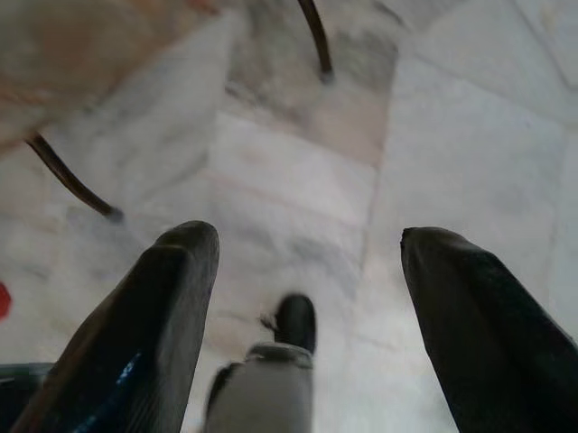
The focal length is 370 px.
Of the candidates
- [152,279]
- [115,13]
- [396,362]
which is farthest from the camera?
[396,362]

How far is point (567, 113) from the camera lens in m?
0.677

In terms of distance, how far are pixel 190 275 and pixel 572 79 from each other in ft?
2.854

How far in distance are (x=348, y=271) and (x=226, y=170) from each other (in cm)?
29.3

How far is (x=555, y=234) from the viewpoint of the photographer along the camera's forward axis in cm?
65.7

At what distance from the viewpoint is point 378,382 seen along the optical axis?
63.0 centimetres

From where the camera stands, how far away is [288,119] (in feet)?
2.250

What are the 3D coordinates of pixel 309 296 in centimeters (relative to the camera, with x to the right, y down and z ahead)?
(3.9, 15.1, 64.7)

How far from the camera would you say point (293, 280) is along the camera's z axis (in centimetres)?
65.2

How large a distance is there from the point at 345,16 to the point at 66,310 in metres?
0.768

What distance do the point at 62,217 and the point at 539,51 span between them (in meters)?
0.968

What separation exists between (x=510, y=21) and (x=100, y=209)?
842mm

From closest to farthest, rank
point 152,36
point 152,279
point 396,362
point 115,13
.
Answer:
point 152,279 → point 115,13 → point 152,36 → point 396,362

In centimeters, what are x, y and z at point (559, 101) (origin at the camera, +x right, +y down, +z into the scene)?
(51.5, -20.9, 68.0)

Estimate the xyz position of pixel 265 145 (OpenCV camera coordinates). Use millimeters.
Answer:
(-42, -125, 683)

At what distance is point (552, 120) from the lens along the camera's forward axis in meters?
0.676

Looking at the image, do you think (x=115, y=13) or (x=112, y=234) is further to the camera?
(x=112, y=234)

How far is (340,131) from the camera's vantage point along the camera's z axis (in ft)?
2.227

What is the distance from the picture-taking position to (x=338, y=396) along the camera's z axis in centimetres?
63.0

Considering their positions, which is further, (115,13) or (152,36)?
(152,36)

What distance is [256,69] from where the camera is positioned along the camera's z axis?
0.699 meters

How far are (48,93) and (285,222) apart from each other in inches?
15.73
